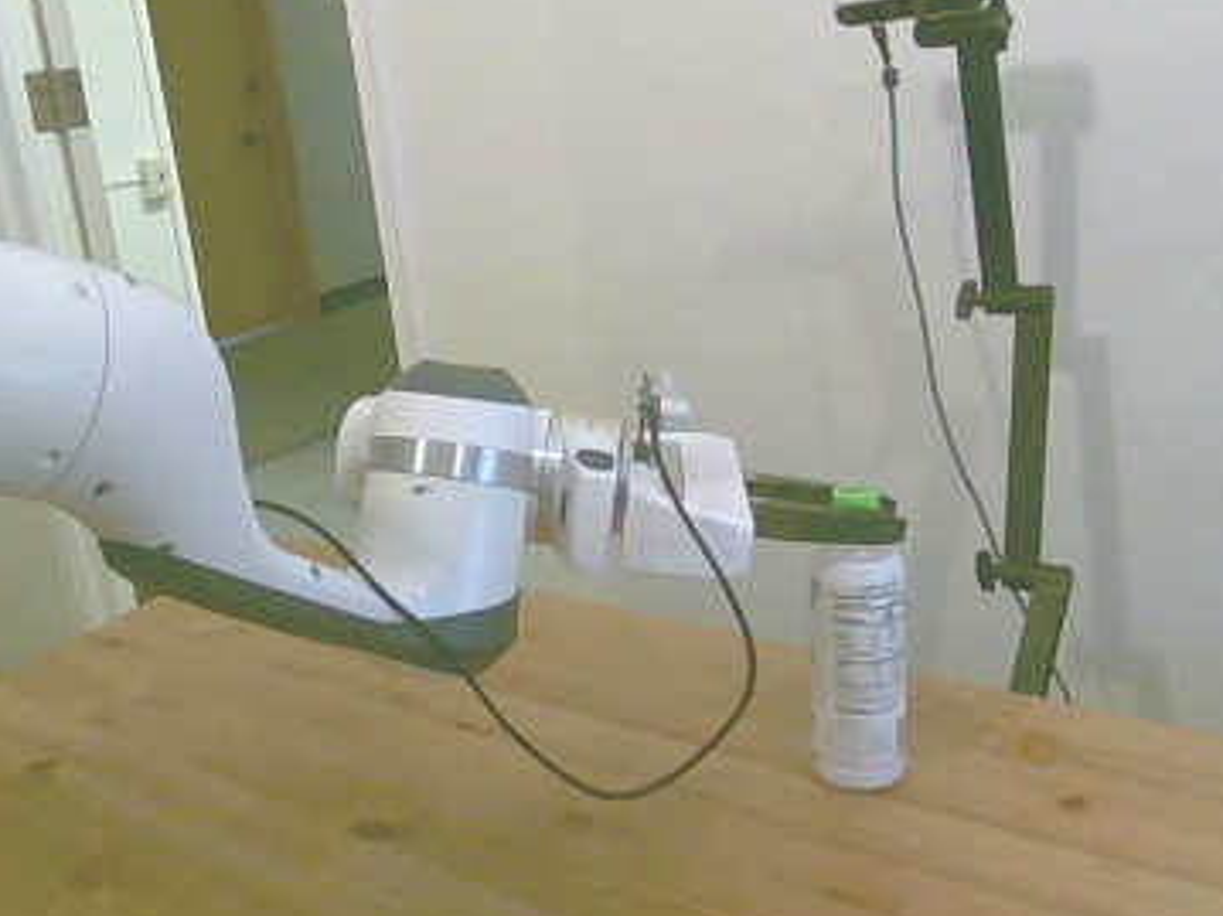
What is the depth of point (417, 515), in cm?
73.2
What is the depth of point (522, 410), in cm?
75.6
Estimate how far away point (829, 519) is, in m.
0.818
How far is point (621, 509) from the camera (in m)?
0.777
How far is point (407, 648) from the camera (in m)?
0.716
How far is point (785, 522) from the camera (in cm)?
81.7
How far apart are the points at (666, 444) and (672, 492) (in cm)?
11.4
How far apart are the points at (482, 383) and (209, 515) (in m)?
0.181
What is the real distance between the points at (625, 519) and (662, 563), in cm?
3.3
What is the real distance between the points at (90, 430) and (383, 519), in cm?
20.0
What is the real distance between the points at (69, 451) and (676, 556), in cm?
34.3
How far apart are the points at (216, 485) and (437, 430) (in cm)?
14.2
